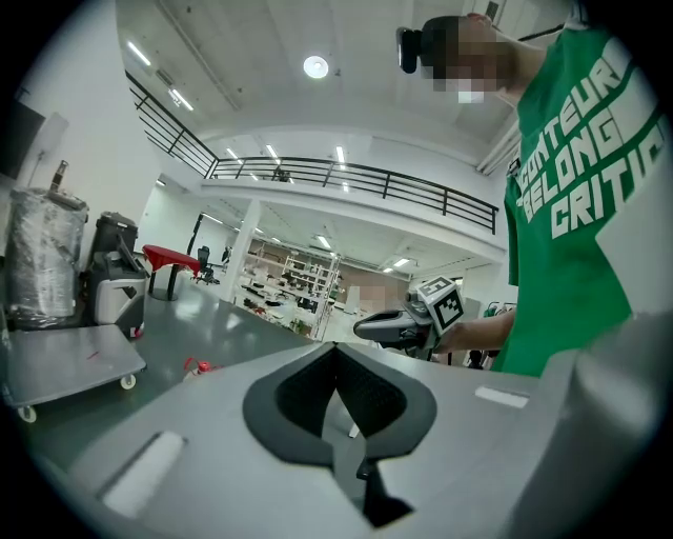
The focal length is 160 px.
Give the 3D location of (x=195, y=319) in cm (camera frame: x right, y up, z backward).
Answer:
(-205.0, -76.5, -180.7)

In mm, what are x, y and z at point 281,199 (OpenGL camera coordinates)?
(-1141, 1401, -3072)

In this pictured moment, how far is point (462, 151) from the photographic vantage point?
2.839 metres

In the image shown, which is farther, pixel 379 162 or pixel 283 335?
pixel 379 162

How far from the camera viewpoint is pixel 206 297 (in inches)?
110.76

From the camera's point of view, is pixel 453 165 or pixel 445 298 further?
pixel 453 165

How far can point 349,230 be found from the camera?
423.5 centimetres

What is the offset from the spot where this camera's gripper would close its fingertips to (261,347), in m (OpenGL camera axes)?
(-0.999, -1.020, -1.756)

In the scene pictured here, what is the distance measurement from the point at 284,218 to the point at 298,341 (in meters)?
3.775

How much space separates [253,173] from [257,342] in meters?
4.293

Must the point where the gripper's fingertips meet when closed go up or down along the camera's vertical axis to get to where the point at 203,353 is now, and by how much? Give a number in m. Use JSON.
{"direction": "down", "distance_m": 0.855}

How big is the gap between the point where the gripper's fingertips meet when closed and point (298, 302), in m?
4.807

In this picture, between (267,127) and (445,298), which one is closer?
(445,298)

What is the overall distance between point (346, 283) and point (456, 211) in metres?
5.112

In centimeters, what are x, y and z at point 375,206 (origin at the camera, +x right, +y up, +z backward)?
(71.1, 108.0, -272.0)

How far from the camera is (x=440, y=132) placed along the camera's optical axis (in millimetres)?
2731

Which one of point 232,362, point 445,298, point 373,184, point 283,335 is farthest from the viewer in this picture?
point 373,184

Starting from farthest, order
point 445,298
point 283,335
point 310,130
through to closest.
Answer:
point 310,130
point 283,335
point 445,298

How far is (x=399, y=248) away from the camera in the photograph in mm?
4248

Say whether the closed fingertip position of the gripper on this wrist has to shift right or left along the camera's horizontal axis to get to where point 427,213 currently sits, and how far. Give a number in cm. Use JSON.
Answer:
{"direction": "right", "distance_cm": 165.4}

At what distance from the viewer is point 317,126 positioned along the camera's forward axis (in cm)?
352.0

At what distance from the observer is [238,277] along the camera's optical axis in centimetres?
314.6

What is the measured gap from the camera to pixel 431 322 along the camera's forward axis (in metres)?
0.245

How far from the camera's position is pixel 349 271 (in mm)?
7099

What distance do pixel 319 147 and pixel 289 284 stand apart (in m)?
5.393

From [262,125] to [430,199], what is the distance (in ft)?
17.306

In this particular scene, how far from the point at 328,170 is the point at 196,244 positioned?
7.439 m
